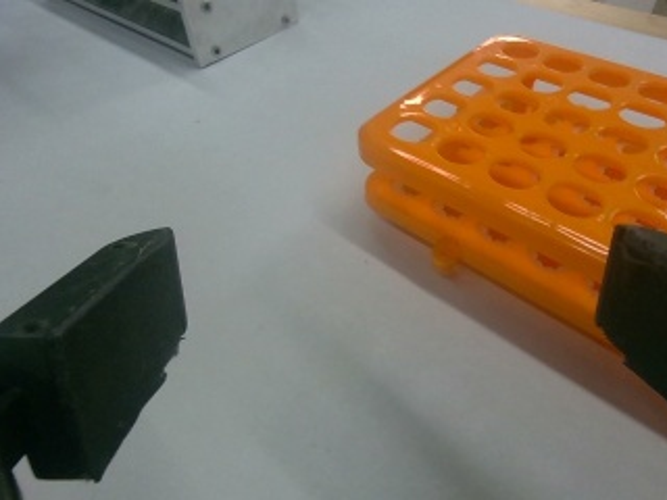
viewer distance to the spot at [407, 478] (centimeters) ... 14.1
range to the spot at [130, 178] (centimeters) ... 25.4
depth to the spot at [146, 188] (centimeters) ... 24.7
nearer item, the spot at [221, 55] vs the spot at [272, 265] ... spot at [272, 265]
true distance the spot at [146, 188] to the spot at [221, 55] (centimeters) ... 14.7
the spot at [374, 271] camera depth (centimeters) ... 19.8
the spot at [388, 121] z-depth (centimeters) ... 18.8
